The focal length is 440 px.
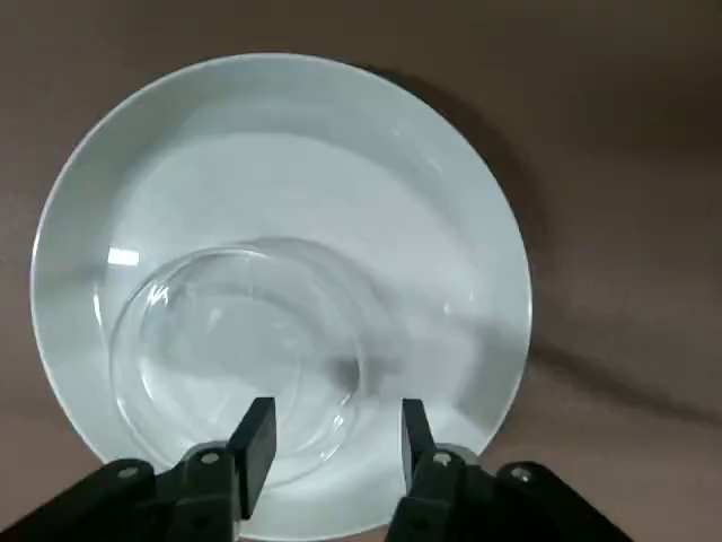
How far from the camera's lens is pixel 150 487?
102mm

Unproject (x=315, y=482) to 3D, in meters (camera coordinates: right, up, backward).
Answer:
(-0.021, -0.089, -0.188)

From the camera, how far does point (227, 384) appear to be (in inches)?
7.21

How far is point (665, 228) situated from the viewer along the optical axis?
167mm

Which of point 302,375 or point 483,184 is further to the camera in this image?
point 302,375

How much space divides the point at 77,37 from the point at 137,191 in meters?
0.061

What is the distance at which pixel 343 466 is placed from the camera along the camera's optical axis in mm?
187

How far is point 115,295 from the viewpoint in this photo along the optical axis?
0.580 feet

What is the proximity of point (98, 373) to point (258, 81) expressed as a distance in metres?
0.133

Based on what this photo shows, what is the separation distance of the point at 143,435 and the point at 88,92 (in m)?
0.140

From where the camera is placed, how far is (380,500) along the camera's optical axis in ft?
0.600

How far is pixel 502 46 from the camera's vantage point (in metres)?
0.158

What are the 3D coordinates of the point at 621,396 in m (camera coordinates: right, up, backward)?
(0.107, -0.050, -0.180)

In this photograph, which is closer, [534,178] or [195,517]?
[195,517]

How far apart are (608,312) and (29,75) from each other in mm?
244

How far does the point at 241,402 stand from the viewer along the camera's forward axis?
0.184m

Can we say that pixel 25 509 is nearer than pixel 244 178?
No
